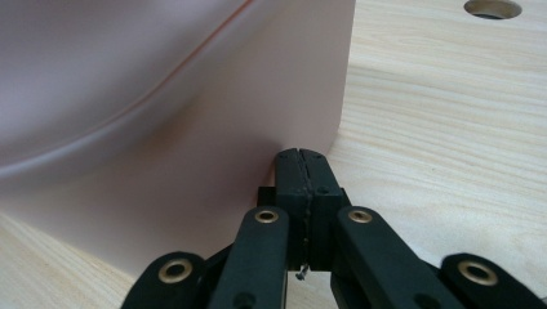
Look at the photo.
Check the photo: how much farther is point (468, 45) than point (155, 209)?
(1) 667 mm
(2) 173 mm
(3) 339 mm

(2) 173 mm

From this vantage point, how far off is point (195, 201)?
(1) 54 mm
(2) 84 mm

(2) 84 mm

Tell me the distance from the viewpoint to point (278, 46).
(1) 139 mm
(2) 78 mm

(2) 78 mm

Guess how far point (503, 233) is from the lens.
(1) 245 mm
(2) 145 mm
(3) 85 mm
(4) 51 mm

(2) 145 mm

